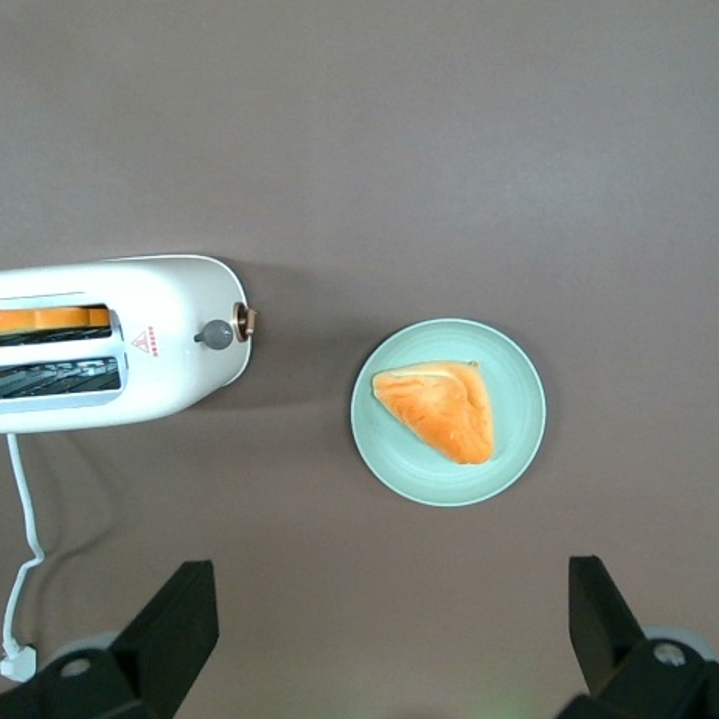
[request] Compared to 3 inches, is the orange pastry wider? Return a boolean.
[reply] true
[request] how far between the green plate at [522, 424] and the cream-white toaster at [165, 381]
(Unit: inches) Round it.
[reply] They're about 14 inches apart.
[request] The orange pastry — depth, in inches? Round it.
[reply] 23 inches from the camera.
